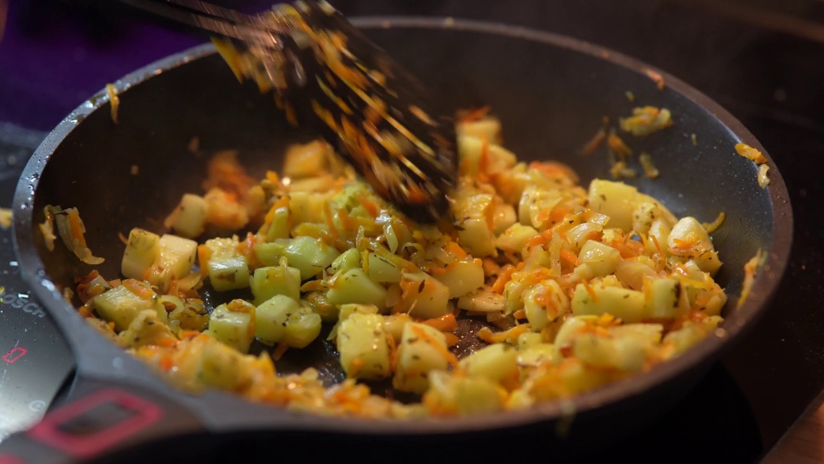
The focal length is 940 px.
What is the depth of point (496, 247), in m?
0.419
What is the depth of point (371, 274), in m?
0.382
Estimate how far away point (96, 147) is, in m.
0.399
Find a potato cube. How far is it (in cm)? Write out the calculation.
Pixel: (420, 357)
Opposite edges: (406, 390), (431, 327)
Span in the image = sqrt((431 - 406)^2 + (390 - 327)^2) = 68 px
Physical span ≈ 2.5 cm
Depth = focal length * physical span / span in the image = 940 * 2.5 / 68 = 34.6 cm
